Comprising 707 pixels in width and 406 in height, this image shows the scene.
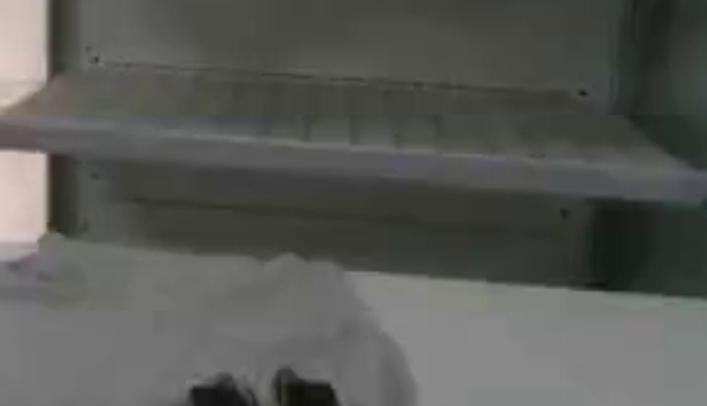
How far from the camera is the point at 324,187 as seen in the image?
4.477ft

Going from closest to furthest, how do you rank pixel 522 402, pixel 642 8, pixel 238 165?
1. pixel 522 402
2. pixel 238 165
3. pixel 642 8

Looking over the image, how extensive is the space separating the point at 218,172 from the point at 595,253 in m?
0.632

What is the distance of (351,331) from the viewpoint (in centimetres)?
40.9

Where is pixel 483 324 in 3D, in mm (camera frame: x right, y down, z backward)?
(66, 64, -435)

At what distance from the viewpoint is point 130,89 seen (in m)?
1.184

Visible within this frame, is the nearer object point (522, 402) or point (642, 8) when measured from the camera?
point (522, 402)

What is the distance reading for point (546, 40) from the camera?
1336 mm

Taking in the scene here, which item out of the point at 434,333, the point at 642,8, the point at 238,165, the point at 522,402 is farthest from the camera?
the point at 642,8

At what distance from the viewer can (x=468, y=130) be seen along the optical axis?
3.677ft

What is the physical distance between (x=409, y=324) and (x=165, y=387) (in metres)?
0.140

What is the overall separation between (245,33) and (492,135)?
462 millimetres

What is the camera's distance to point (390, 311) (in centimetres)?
43.7

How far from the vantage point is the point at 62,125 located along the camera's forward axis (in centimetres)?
98.3

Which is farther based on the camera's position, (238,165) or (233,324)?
(238,165)

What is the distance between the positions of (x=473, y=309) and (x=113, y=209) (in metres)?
1.051

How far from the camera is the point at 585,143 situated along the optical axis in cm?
110.6

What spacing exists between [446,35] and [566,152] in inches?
14.26

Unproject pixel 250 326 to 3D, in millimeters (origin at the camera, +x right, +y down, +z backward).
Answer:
(-52, 62, -400)

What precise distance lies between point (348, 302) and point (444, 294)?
0.058 meters

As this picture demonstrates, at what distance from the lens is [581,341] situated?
42.9 cm

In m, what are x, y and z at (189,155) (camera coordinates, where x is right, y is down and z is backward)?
(-0.205, -0.059, -0.994)
